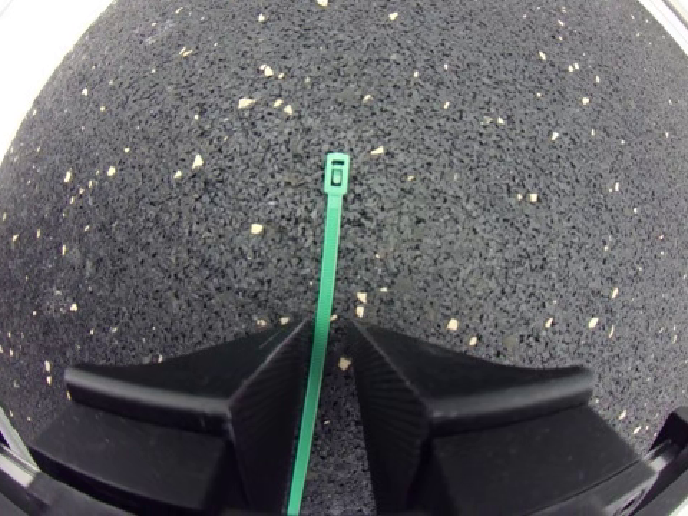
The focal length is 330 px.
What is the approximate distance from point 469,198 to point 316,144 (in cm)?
6.3

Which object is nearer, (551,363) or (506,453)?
(506,453)

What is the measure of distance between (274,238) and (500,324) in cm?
9.3

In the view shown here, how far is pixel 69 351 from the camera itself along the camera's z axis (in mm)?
118

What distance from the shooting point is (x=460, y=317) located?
4.55 inches

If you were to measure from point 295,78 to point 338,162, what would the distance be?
4.4 centimetres

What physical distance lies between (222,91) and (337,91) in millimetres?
51

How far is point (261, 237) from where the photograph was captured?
4.67 inches

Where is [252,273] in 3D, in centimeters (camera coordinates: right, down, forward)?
(-3.4, 0.6, 11.8)

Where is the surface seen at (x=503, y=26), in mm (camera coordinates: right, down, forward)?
(85, -118, 122)

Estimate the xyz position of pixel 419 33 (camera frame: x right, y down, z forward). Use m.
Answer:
(0.036, -0.103, 0.122)

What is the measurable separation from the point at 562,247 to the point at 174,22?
8.84 inches

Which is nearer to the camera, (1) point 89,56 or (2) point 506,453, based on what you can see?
(2) point 506,453

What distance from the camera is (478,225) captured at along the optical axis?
0.12m

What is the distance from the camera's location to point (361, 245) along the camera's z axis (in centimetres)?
11.8

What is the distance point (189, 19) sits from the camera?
0.13m

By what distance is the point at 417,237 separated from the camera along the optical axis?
117 mm

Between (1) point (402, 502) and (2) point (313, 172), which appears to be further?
(2) point (313, 172)

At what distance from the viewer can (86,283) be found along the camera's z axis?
0.392 feet

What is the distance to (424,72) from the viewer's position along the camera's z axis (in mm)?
121

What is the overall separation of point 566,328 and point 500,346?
3.4 centimetres
